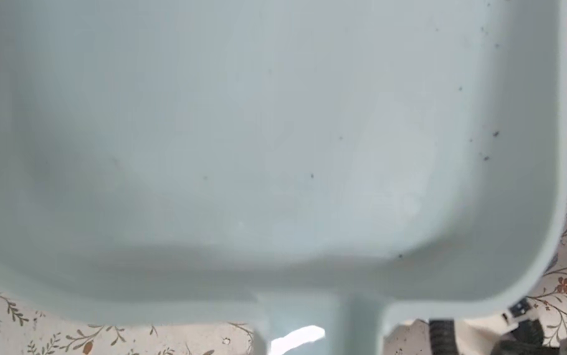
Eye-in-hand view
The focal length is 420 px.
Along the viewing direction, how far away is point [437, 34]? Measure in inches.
The camera is 4.2 in from point [437, 34].
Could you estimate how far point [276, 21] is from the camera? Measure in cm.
It's 9.6 cm away.
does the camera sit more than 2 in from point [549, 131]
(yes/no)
yes
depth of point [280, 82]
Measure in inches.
Maybe 3.7 in.
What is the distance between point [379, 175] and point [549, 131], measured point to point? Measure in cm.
roughly 3.9 cm
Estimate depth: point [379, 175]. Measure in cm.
Around 10.1 cm.
